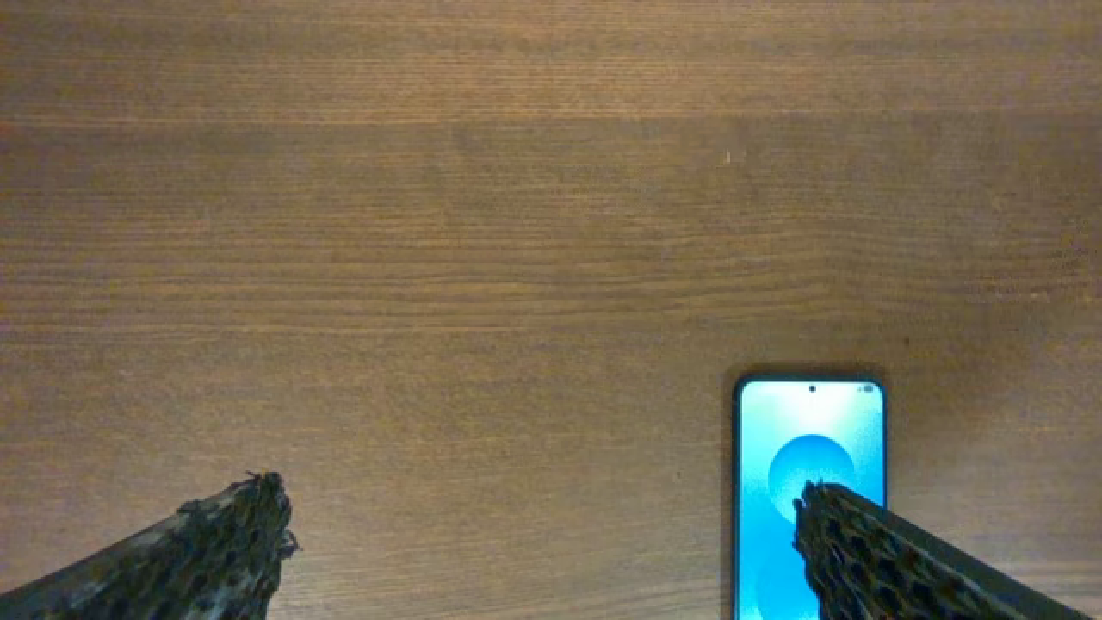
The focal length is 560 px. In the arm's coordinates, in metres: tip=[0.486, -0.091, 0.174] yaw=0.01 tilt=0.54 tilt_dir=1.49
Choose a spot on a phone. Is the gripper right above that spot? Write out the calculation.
Phone: at (810, 427)
Going straight down, the gripper lands at: (529, 410)
Error right in the image ≈ 0.139 m
Error up in the image ≈ -0.007 m
Image right, in the arm's axes = (cos(yaw), sin(yaw)) = (cos(0.01), sin(0.01)) = (1.000, 0.010)
Image up, in the arm's axes = (-sin(yaw), cos(yaw)) = (-0.010, 1.000)
Move = error right × image right + error up × image up = 0.139 × (1.000, 0.010) + (-0.007) × (-0.010, 1.000) = (0.139, -0.006) m
Goal = tip + move = (0.486, -0.091) + (0.139, -0.006) = (0.625, -0.097) m
Distance to move = √(0.139² + (-0.006)²) = 0.139 m
Lined up (within 0.02 m)? 0.139 ≥ 0.02, so no
